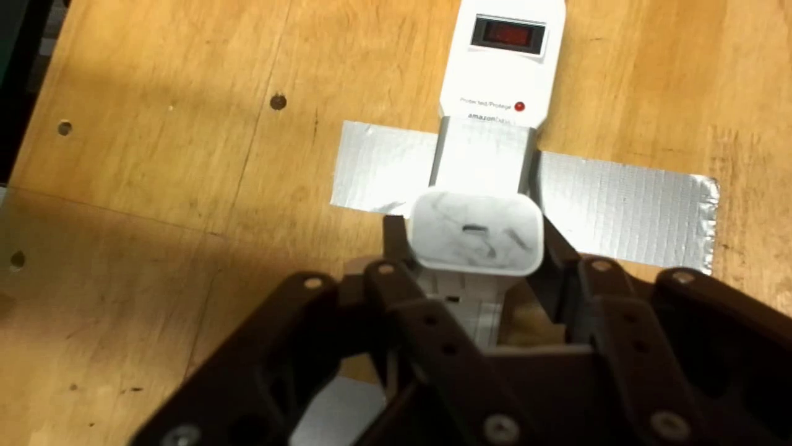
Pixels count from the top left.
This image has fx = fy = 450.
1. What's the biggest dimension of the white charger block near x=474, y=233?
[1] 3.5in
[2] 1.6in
[2] 1.6in
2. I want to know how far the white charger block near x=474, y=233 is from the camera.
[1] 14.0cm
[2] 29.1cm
[1] 14.0cm
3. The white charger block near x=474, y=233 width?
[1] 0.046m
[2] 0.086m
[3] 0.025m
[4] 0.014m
[3] 0.025m
